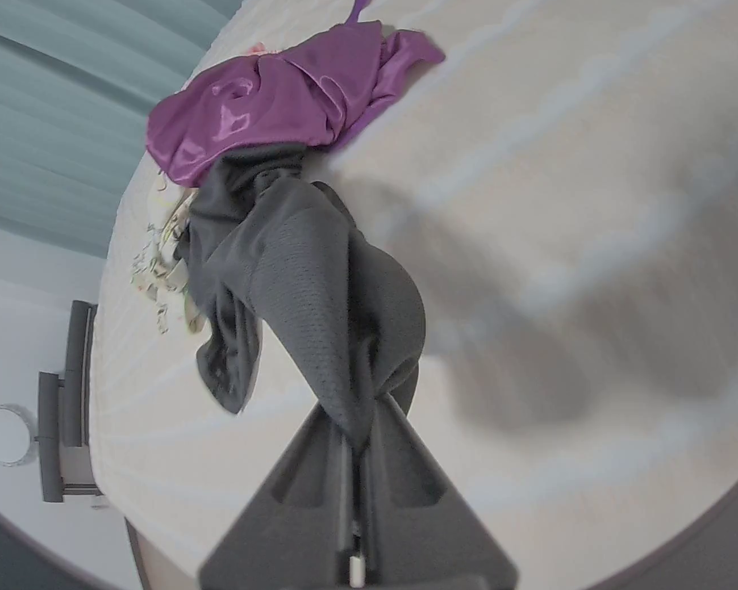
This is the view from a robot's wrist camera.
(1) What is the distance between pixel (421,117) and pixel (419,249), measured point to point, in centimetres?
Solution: 8.9 centimeters
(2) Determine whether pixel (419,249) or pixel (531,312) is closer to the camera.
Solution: pixel (531,312)
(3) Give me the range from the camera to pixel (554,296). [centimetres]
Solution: 11.7 centimeters
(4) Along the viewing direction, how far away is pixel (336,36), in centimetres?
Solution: 18.0 centimeters
